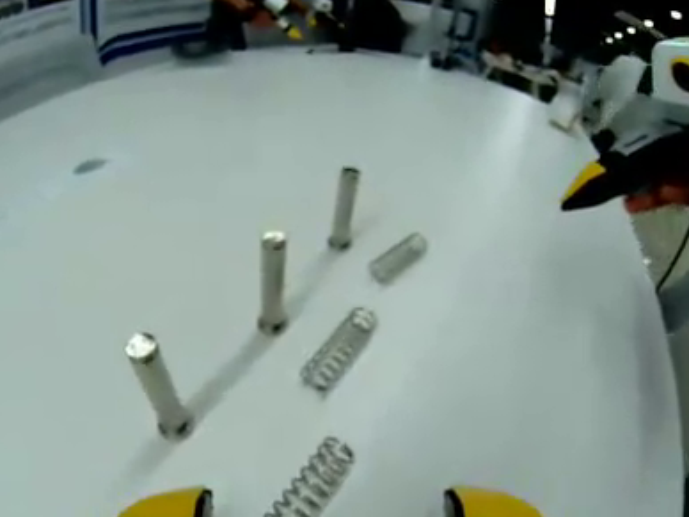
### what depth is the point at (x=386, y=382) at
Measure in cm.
18.0

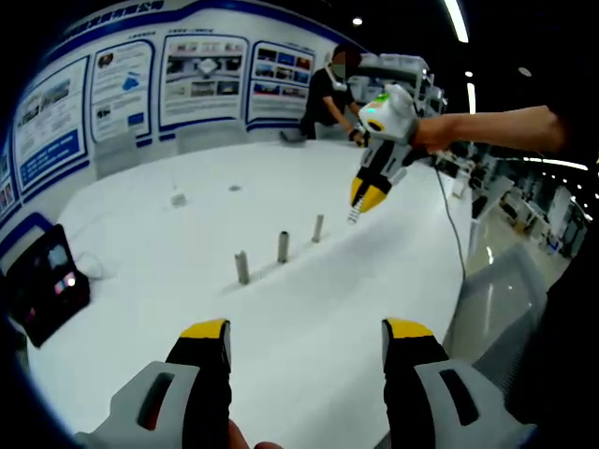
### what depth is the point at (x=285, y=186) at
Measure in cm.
58.5

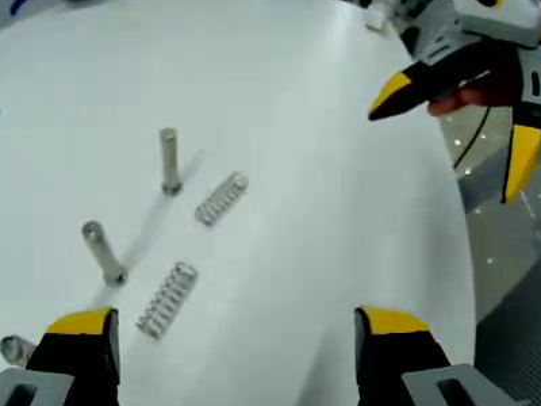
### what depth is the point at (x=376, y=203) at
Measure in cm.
26.4

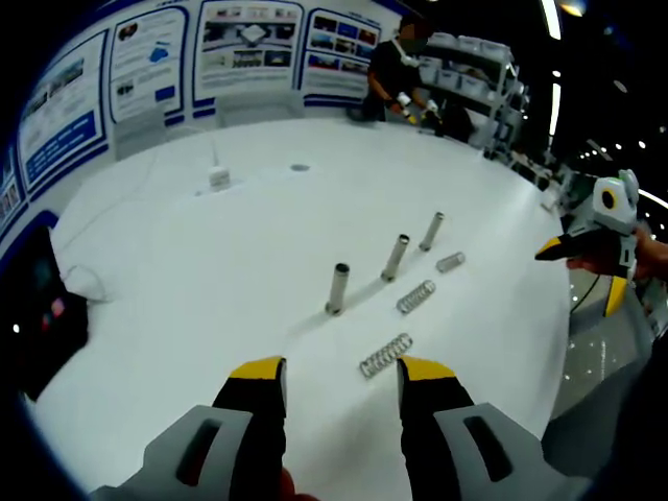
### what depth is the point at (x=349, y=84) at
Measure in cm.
192.3

